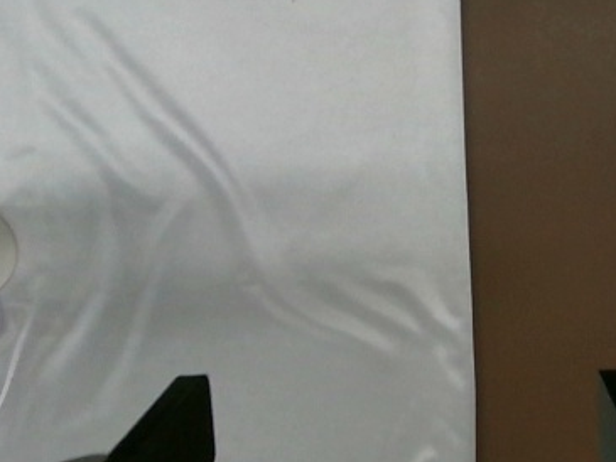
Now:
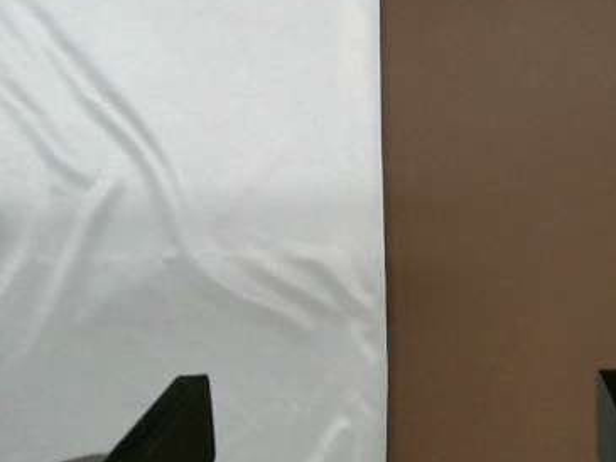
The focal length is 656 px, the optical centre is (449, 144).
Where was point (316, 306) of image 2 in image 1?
[399, 330]
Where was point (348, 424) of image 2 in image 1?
[434, 454]
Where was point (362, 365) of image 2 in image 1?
[448, 391]
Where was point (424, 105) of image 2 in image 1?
[510, 116]
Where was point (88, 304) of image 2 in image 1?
[158, 333]
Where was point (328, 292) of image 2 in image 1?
[411, 316]
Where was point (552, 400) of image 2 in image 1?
out of view
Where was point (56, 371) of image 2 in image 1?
[126, 404]
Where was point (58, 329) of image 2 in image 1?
[127, 360]
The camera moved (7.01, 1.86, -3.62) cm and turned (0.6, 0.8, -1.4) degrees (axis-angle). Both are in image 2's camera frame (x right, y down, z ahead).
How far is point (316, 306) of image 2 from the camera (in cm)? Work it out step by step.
In image 1: (399, 330)
Lens distortion: small
With the camera's turn undone = (399, 330) rotated by (-0.6, -0.8, 1.4) degrees = (385, 336)
Disparity in x = 385 - 316 = 69 px
Pixels from centre = 385 - 449 = -64 px
Depth = (focal length · move right - pixels from centre · move ahead) / disparity = (656 · 7.01 - (-64) · (-3.62)) / 69 = (4598.56 - 231.68) / 69 = 4366.88 / 69 = 63.3 cm
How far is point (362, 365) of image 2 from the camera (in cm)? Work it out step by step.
In image 1: (448, 391)
Lens distortion: small
With the camera's turn undone = (448, 391) rotated by (-0.6, -0.8, 1.4) degrees = (433, 399)
Disparity in x = 433 - 362 = 71 px
Pixels from centre = 433 - 449 = -16 px
Depth = (focal length · move right - pixels from centre · move ahead) / disparity = (656 · 7.01 - (-16) · (-3.62)) / 71 = (4598.56 - 57.92) / 71 = 4540.64 / 71 = 64.0 cm
